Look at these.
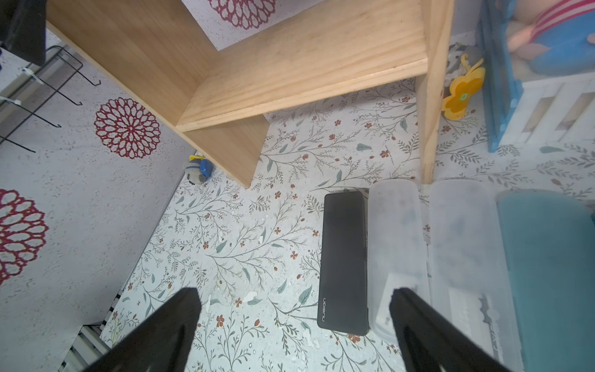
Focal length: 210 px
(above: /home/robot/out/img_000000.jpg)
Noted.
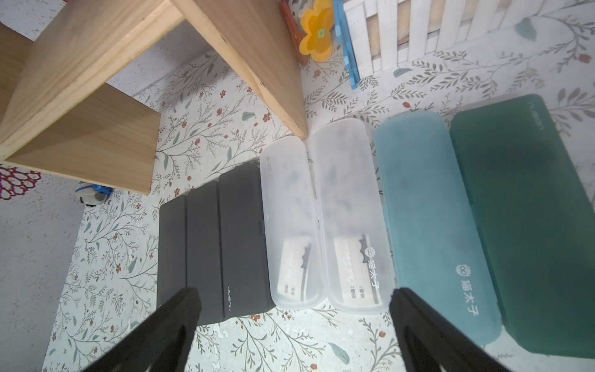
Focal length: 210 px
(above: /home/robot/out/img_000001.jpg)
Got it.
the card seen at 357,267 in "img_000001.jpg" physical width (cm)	4
